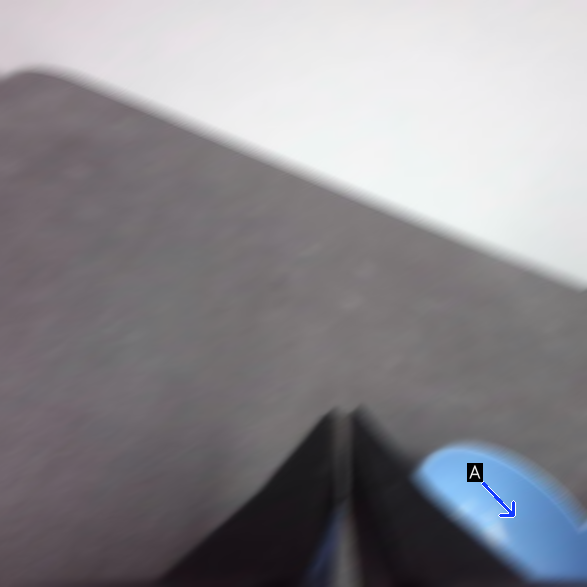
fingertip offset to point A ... 11.3 cm to the right, 20.1 cm down, 19.6 cm forward
